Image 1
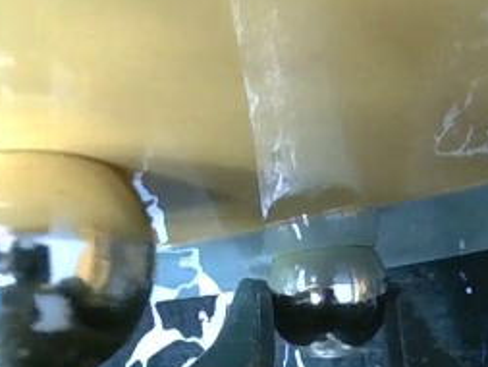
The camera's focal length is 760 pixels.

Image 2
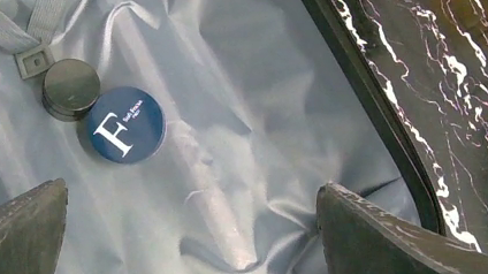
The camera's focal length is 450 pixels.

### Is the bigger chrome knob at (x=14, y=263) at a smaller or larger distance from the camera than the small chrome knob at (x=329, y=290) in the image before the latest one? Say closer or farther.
closer

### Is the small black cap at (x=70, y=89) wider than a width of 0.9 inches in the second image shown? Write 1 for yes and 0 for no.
1

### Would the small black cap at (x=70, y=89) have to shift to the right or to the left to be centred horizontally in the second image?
right

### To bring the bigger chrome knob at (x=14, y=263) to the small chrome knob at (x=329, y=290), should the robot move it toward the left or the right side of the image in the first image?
right

